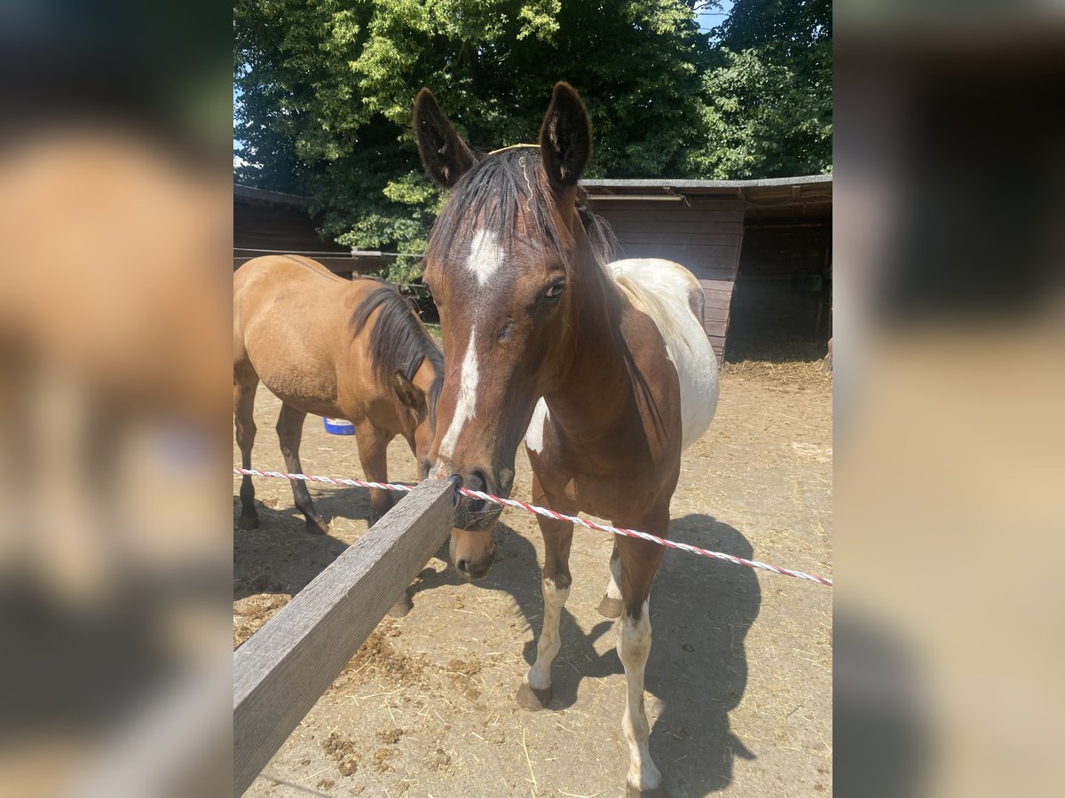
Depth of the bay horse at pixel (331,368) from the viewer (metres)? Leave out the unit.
2.56
